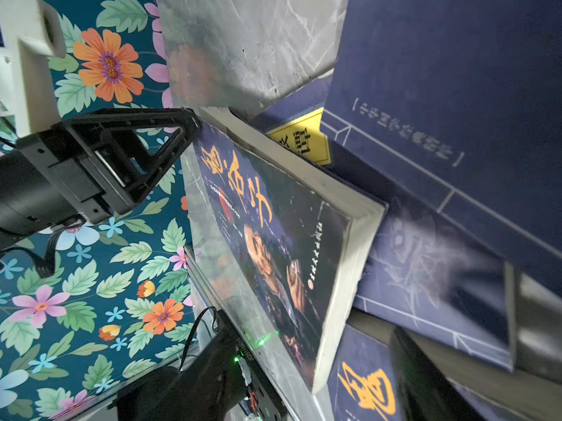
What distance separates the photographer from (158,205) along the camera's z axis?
55.5cm

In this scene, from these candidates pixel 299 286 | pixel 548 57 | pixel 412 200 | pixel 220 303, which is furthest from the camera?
pixel 220 303

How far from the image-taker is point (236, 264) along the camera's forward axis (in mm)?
338

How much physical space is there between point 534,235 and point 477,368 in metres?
0.066

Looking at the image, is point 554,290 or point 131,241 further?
point 131,241

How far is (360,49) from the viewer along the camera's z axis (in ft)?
0.300

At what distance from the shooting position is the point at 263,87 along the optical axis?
0.194 meters

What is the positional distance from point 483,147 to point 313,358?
14.8 centimetres

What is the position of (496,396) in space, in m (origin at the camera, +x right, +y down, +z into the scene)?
(0.082, 0.067, 0.083)

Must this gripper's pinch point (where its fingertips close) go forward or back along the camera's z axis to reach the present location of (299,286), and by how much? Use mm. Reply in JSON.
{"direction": "forward", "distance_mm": 56}

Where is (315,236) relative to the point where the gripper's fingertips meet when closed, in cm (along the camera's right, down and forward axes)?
(0.8, -3.5, 2.5)

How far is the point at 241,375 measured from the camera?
0.347 m

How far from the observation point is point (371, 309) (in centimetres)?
13.8

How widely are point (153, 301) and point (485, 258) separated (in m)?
0.674

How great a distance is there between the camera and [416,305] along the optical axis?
11.3cm

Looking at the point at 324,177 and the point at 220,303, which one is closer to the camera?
the point at 324,177

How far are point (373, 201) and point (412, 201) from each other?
0.017m

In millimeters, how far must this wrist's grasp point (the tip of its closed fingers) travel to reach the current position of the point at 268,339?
230

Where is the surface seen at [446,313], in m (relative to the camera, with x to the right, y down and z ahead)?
(0.076, 0.044, 0.101)

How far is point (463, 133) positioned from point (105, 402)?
80.5 centimetres

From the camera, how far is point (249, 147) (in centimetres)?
16.5

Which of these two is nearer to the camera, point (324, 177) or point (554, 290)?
point (554, 290)

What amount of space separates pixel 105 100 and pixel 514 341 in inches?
23.06

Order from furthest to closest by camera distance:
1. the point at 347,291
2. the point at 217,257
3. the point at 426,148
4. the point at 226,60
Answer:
the point at 217,257
the point at 226,60
the point at 347,291
the point at 426,148

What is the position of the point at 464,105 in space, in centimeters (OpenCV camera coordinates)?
(6.0, -3.2, 7.0)

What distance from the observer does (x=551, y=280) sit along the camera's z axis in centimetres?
5.9

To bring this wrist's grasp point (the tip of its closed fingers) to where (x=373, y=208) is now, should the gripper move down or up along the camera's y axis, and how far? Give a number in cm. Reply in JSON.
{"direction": "up", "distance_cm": 4.8}
